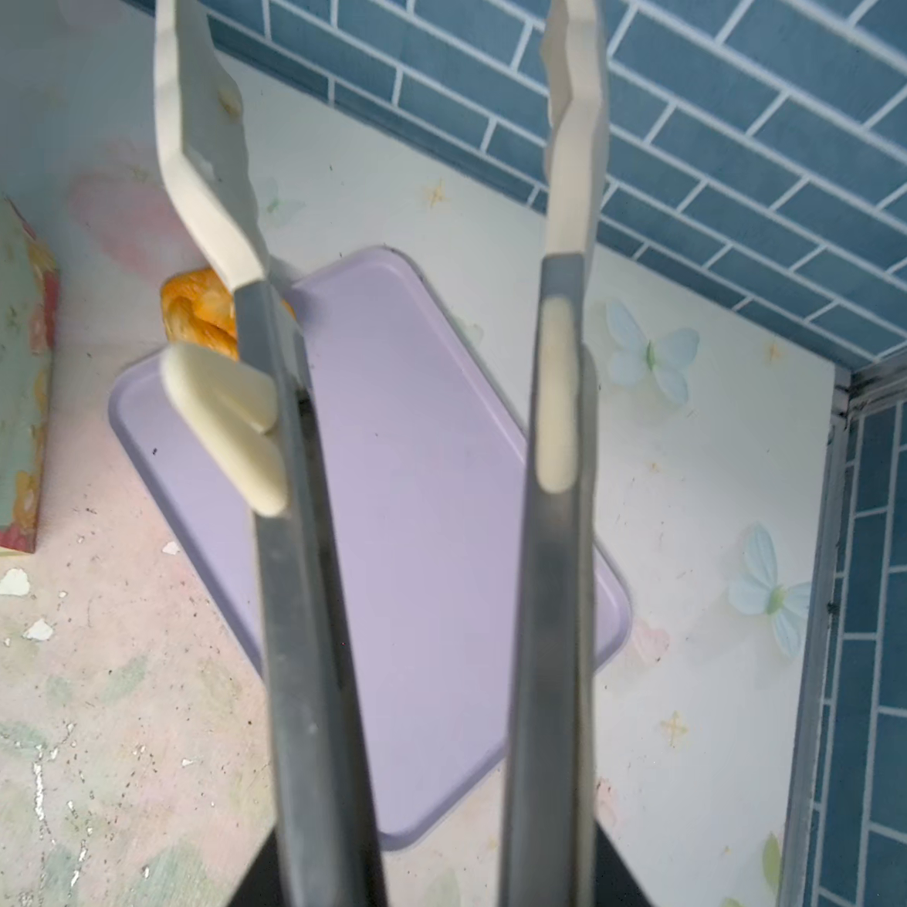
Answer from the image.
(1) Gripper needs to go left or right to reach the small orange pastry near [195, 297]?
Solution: To center on the small orange pastry near [195, 297], the arm must translate left.
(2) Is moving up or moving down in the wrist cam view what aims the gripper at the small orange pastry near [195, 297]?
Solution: From the wrist cam's viewpoint, getting the tool on the small orange pastry near [195, 297] means going up.
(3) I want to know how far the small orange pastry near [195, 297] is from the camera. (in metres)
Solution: Relative to the camera, the small orange pastry near [195, 297] sits at a depth of 0.359 m.
